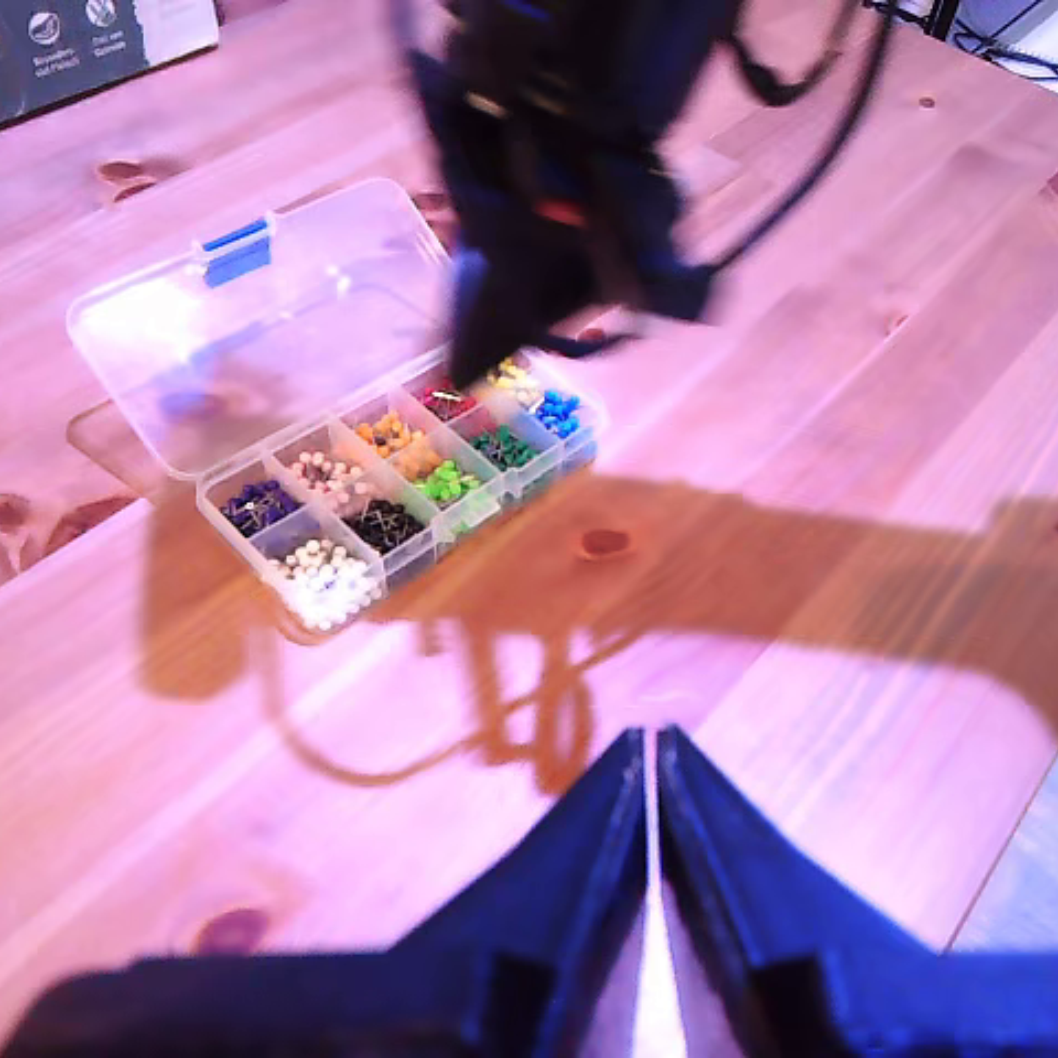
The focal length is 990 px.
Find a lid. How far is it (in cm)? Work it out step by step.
Location: (236, 340)
Edges: (116, 399), (434, 236)
Size in the image = √((434 - 116)² + (399 - 236)²) = 357 px
Real size ≈ 12.7 cm
Depth = focal length × real size / size in the image = 990 × 12.7 / 357 = 35.2 cm
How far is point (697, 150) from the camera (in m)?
0.488
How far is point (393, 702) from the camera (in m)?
0.288
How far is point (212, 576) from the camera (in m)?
0.308
